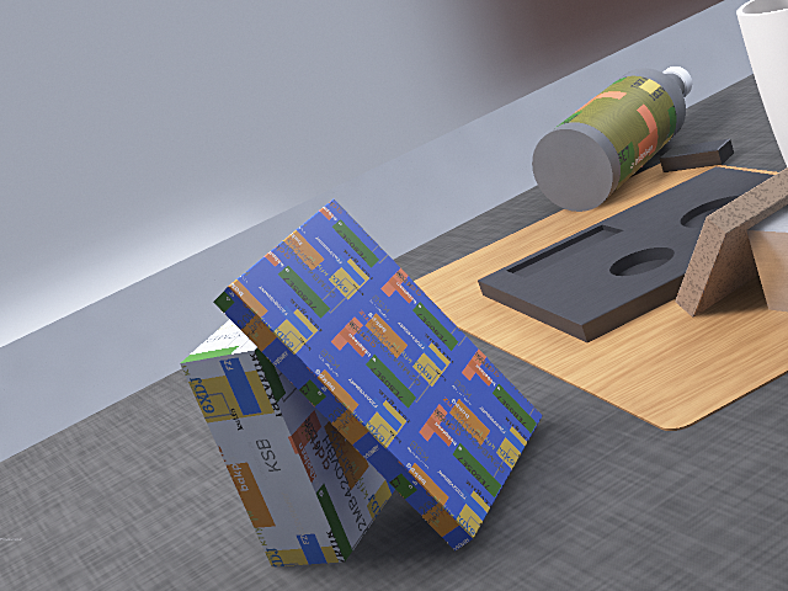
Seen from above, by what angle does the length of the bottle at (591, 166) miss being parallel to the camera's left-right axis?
55 deg
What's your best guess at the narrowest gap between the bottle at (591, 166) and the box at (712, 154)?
1.2 cm
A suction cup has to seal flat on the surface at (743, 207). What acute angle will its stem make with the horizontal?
51 deg
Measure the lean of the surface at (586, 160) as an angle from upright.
0 deg
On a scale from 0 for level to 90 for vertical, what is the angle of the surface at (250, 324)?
90 deg
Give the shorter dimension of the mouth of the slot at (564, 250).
3.1 cm
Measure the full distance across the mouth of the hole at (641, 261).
4.2 cm
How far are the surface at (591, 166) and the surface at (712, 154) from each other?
9.6 cm
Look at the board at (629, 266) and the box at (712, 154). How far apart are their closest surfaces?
4.1 cm
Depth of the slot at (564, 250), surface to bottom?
0.4 cm
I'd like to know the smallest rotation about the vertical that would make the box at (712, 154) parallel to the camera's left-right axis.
39 deg
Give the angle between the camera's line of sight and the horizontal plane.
17 deg
